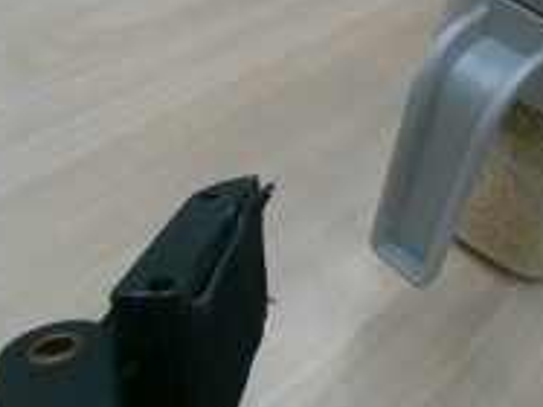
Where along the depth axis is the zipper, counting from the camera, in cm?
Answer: not in frame
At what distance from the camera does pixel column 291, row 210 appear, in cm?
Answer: 22.3 centimetres
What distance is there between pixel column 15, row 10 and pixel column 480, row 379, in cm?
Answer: 24.6 centimetres
